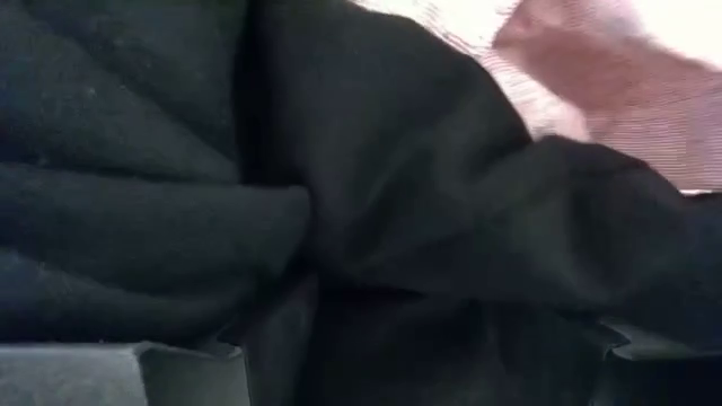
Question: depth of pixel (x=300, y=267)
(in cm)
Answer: Approximately 9.0 cm.

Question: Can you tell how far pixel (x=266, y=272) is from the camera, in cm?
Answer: Approximately 7.7 cm.

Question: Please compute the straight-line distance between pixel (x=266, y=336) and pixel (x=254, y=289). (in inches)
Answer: Approximately 0.6 in.

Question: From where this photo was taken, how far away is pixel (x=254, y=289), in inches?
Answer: Approximately 3.0 in.

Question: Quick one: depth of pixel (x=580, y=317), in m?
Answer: Approximately 0.066 m.

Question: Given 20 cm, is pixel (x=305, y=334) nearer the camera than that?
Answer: Yes.

